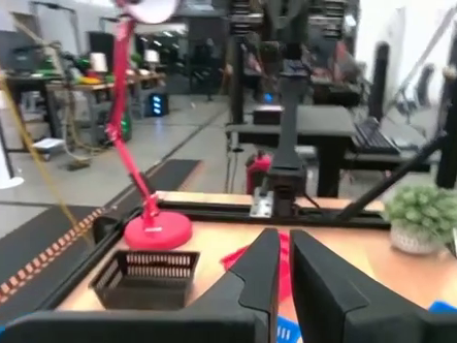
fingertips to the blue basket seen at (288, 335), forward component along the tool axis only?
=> 24.5 centimetres
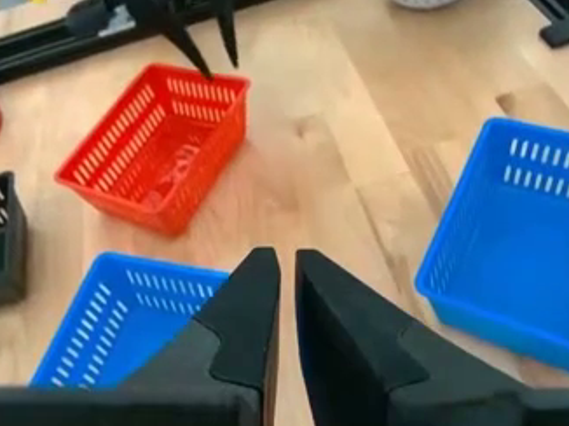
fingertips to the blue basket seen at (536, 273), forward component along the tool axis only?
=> 23.5 centimetres
